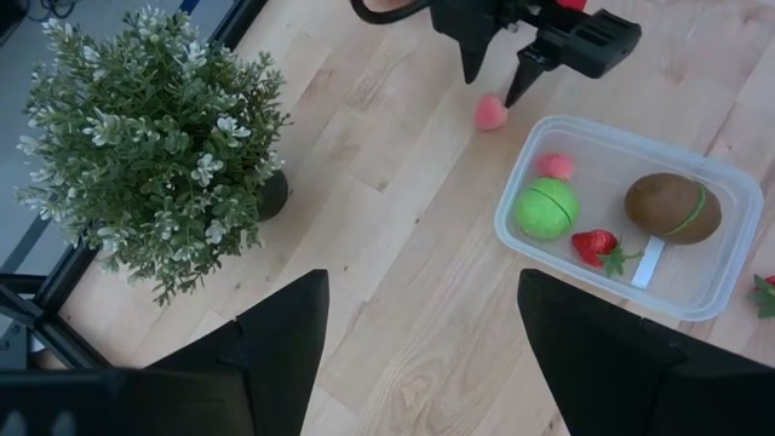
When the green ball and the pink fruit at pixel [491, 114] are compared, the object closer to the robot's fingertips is the green ball.
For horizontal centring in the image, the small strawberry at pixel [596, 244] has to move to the left.
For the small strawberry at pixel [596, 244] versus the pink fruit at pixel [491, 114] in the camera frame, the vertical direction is down.
